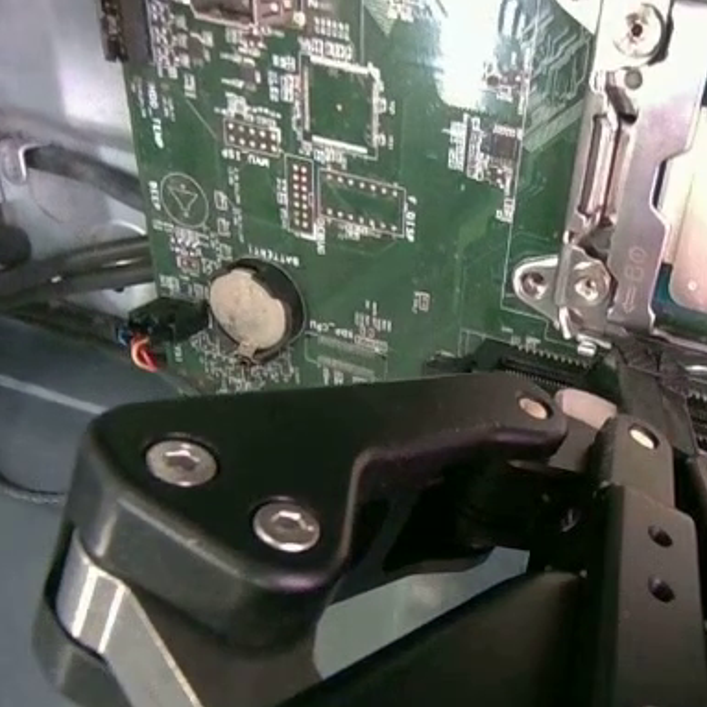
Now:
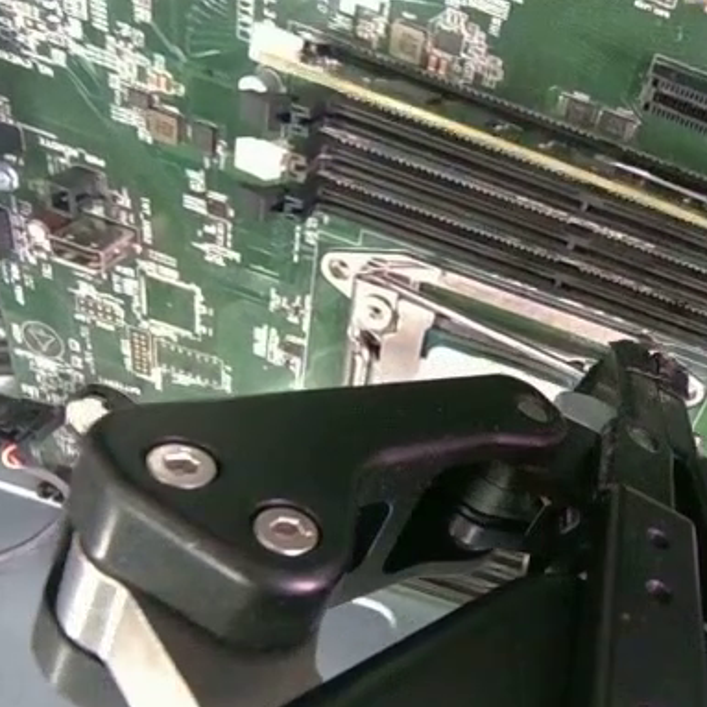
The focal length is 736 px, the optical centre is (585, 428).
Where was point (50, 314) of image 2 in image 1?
[193, 156]
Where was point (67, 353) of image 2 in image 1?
[212, 215]
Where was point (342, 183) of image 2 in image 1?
out of view
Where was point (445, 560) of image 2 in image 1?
on the gripper
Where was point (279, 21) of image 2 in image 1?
out of view
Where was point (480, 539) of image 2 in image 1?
on the gripper
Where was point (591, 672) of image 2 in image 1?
on the gripper
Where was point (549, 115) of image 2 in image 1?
out of view
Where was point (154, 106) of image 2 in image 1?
out of view
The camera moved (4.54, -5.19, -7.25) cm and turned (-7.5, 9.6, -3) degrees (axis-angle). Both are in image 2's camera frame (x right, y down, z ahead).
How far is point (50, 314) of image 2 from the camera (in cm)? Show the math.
Same point in image 1: (193, 156)
Lens distortion: too large to triangulate
Depth ≈ 20.7 cm
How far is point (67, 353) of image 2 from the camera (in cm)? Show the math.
Same point in image 1: (212, 215)
Lens distortion: too large to triangulate
Depth ≈ 21.4 cm
